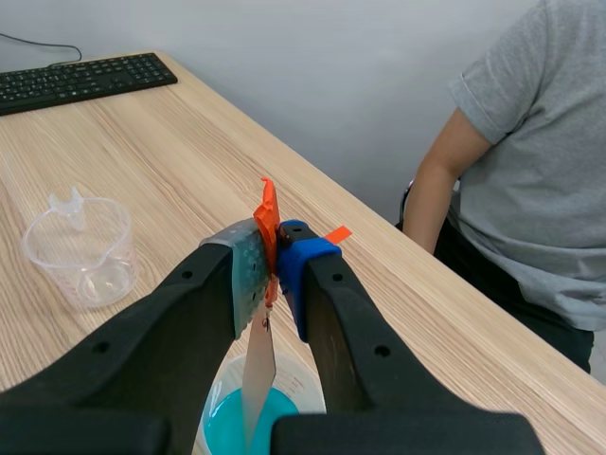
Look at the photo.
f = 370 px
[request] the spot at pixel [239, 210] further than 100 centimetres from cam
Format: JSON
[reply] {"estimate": false}
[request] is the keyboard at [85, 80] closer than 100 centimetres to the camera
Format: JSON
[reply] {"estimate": true}
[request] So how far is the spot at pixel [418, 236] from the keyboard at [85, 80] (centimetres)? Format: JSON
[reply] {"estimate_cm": 69.3}
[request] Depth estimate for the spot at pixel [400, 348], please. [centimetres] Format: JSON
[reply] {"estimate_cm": 6.7}
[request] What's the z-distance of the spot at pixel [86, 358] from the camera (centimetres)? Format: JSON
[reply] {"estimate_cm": 6.1}
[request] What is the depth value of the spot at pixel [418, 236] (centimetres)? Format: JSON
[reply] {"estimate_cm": 71.8}
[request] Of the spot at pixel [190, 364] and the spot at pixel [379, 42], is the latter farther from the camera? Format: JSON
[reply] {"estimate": true}
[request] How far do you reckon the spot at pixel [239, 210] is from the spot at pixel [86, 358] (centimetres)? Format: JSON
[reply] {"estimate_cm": 47.2}
